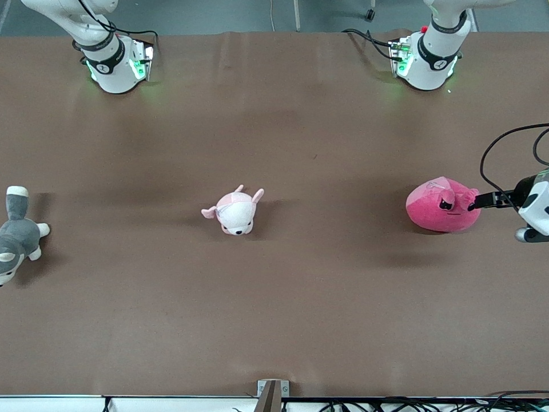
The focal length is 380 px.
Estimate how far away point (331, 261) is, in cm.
107.7
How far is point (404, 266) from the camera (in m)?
1.069
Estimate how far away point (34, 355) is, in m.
0.999
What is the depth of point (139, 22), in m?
2.459
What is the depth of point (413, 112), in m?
1.249
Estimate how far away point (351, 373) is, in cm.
97.1
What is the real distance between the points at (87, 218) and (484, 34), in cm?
149.7
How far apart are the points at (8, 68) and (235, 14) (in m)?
1.549
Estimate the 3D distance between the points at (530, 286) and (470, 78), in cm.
70.4
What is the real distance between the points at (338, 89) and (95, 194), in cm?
86.2
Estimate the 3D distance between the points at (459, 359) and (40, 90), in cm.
155.0
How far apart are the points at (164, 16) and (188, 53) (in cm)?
136.5
